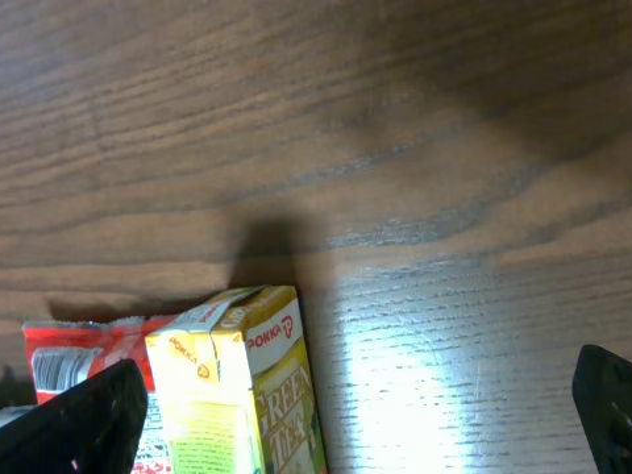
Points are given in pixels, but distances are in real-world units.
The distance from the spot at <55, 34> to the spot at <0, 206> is 3.8 inches.
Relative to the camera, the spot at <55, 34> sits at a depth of 8.4 inches.
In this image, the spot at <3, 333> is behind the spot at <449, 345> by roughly 3.3 inches.
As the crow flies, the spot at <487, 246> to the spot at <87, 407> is 5.5 inches.
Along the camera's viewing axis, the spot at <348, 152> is 6.9 inches out.
